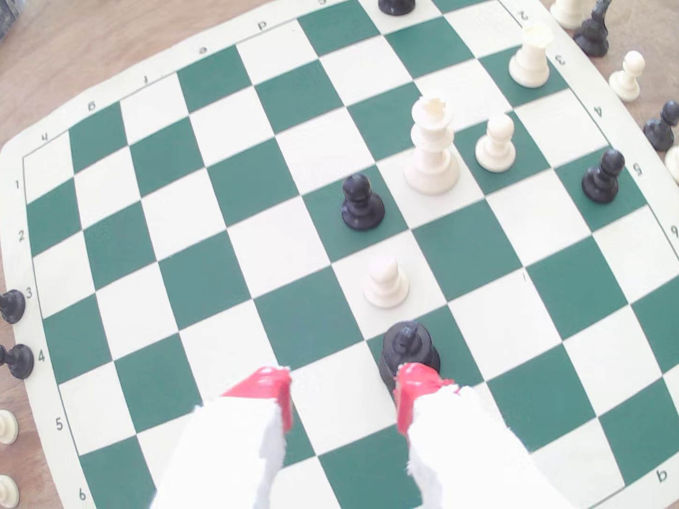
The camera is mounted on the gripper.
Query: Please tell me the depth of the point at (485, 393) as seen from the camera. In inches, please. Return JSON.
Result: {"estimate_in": 8.5}
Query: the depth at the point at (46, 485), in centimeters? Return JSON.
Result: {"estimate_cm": 22.1}
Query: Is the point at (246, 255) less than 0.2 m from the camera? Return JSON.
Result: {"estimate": false}
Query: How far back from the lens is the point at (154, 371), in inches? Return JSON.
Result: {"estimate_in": 9.1}
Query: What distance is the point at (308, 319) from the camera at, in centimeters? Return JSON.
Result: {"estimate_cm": 23.2}
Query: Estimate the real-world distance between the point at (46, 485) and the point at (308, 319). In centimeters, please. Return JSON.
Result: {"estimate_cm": 15.2}
